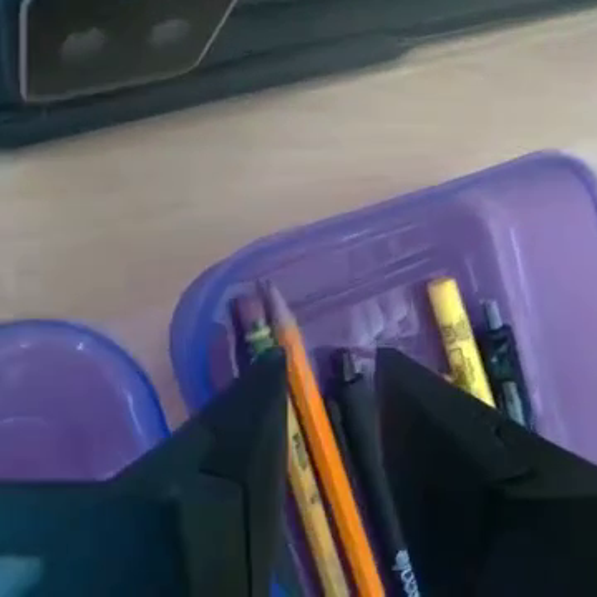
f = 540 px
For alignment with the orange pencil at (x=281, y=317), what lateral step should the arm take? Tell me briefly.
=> From here, 0.010 meters left.
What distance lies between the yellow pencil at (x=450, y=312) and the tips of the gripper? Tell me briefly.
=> Around 0.075 meters, I'd say.
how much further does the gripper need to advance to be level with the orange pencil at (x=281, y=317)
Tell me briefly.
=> 0.040 meters along the approach axis.
